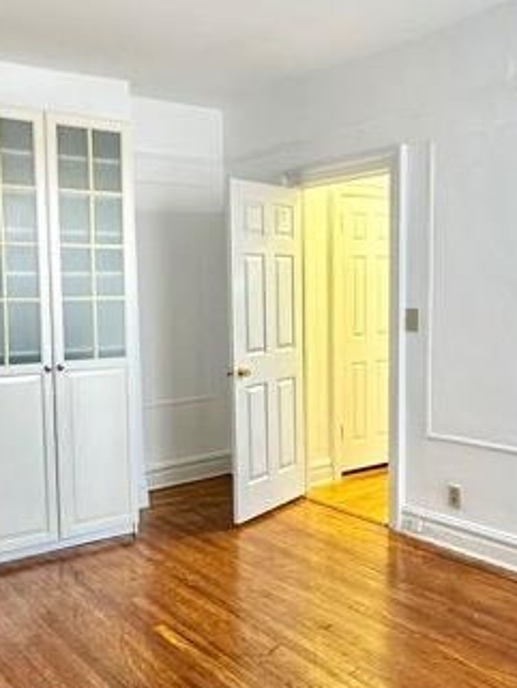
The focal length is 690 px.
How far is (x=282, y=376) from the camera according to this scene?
14.1 ft

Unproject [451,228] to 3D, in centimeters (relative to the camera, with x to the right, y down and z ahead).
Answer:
(93, -56, 352)

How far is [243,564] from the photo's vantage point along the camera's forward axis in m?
3.41

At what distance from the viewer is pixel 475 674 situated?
8.04 ft

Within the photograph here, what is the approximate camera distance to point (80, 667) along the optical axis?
7.91 ft

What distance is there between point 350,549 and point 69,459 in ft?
5.09

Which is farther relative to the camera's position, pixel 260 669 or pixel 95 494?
pixel 95 494

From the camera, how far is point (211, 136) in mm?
4871

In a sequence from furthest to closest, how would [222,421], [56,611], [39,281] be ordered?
[222,421]
[39,281]
[56,611]

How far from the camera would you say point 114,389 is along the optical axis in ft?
12.3

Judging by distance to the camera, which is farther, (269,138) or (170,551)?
(269,138)

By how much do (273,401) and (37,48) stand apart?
2340 mm

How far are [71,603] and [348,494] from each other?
2.24 m

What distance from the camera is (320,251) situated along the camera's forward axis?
4.79 meters

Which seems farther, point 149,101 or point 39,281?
point 149,101

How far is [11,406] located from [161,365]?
1446 millimetres

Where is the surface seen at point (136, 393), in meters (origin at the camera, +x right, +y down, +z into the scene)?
(-0.74, 0.30, 4.00)

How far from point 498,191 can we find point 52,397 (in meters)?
2.38

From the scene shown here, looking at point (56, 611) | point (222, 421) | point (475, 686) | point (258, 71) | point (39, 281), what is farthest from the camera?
point (222, 421)

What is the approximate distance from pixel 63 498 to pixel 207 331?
178 cm

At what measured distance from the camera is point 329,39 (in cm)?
363

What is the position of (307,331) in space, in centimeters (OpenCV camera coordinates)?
(30, -7, 467)

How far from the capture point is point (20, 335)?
3.38 m
